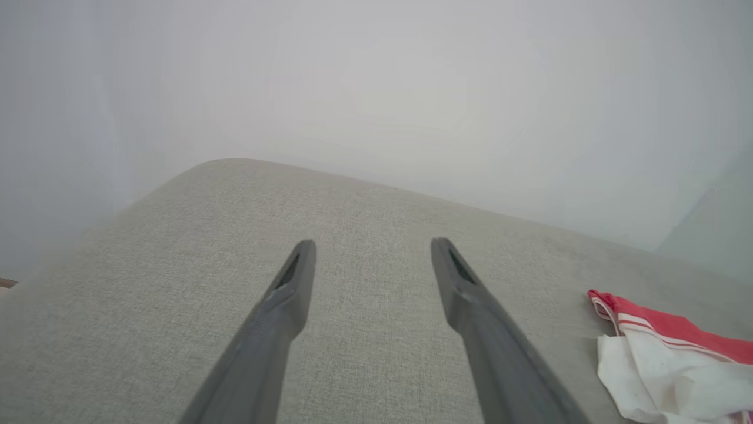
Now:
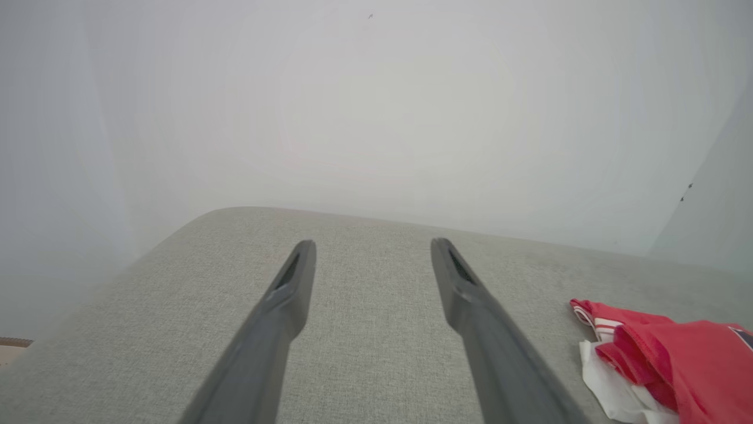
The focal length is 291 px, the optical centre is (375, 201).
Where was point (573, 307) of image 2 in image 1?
[591, 299]
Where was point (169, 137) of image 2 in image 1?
[166, 74]
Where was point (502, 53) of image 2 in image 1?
[544, 18]
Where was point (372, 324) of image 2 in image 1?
[384, 298]
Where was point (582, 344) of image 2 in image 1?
[601, 338]
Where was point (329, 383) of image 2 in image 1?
[338, 359]
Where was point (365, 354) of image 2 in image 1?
[376, 330]
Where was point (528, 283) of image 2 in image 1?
[546, 270]
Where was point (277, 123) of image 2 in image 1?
[288, 70]
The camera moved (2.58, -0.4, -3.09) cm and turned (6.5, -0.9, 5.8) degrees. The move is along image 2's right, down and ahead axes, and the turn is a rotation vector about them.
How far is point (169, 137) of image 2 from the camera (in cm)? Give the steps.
In image 1: (166, 74)
Lens distortion: small
Corrected for the turn = (166, 74) rotated by (-6.5, 0.9, -5.8) degrees = (171, 133)
Parallax in y = 133 − 137 = -4 px, too small to triangulate
Estimated depth ≈ 61.2 cm
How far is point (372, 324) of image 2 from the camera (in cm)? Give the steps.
In image 1: (384, 298)
Lens distortion: small
Corrected for the turn = (384, 298) rotated by (-6.5, 0.9, -5.8) degrees = (401, 335)
Parallax in x = 401 − 372 = 29 px
Pixels from centre = 401 − 375 = 26 px
Depth = (focal length × move right − pixels from centre × move ahead) / parallax = (291 × 2.58 − 26 × (-3.09)) / 29 = (750.78 − (-80.34)) / 29 = 831.12 / 29 = 28.7 cm
